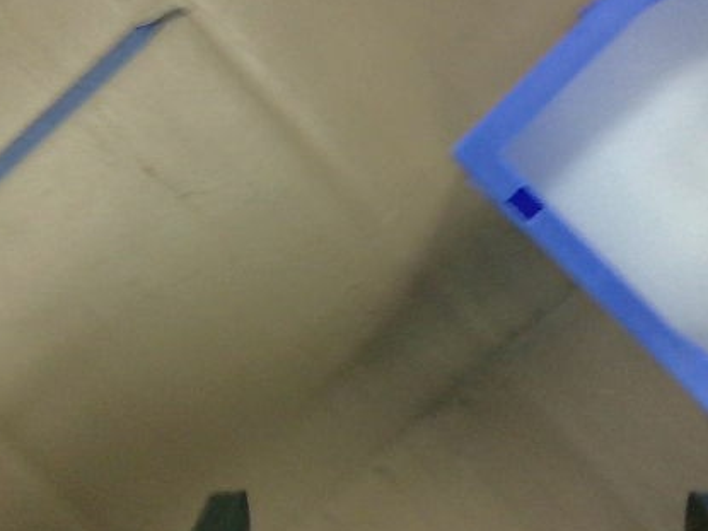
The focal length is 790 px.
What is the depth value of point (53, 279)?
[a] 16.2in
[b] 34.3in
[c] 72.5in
[a]
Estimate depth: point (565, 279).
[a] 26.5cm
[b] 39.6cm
[b]
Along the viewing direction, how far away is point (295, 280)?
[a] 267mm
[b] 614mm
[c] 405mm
[c]
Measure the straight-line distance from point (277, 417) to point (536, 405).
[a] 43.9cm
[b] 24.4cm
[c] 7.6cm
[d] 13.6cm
[d]
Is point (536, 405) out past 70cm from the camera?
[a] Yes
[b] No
[b]
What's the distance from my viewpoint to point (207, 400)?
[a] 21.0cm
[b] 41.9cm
[b]
